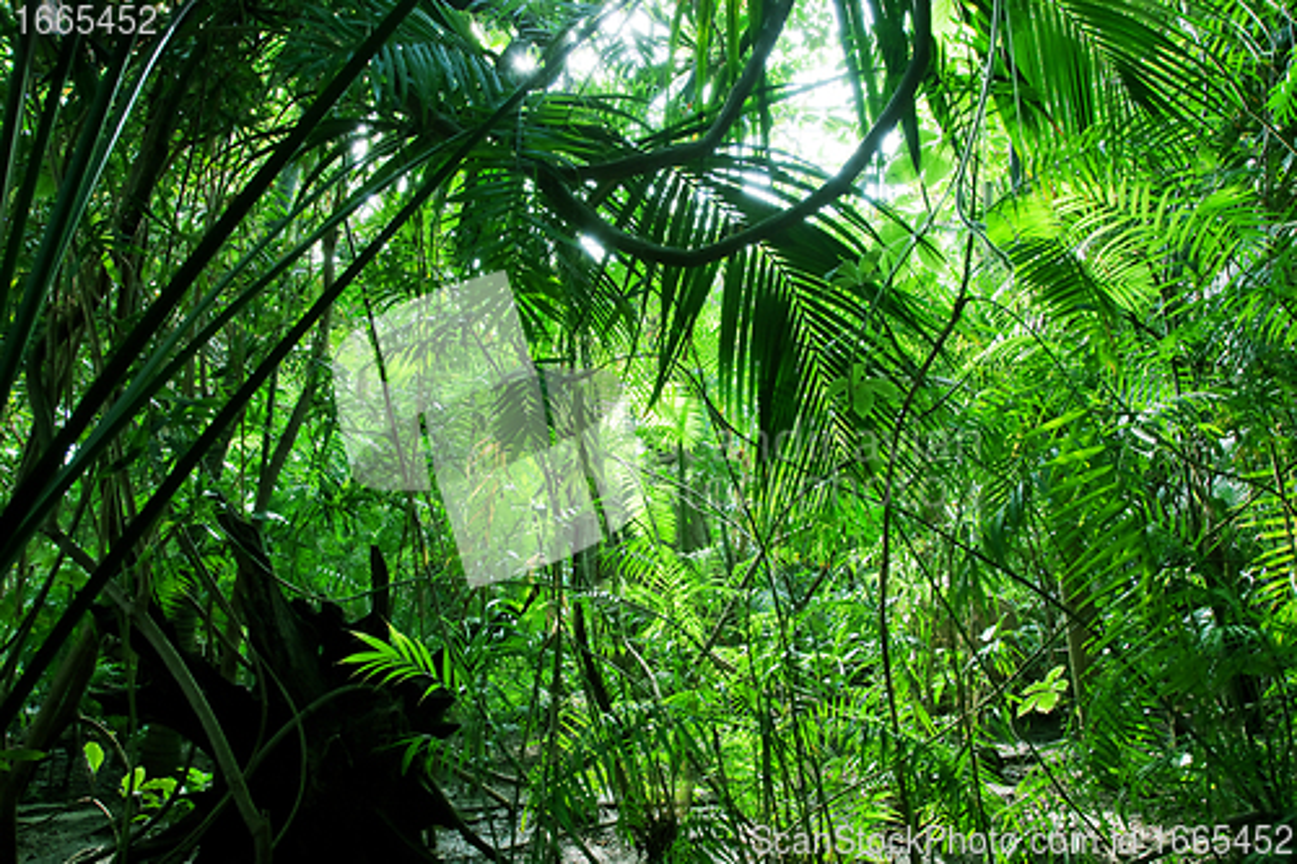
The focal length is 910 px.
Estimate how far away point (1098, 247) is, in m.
2.600
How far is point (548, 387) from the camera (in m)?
2.649
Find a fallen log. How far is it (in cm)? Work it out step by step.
Location: (304, 735)
Endpoints: (154, 611), (408, 860)
Apparent span = √((408 − 154)² + (860 − 611)²) = 356 px
Physical span ≈ 105.0 cm
Distance = focal length × physical span ÷ apparent span = 910 × 105.0 ÷ 356 = 268.4 cm
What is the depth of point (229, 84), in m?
2.380
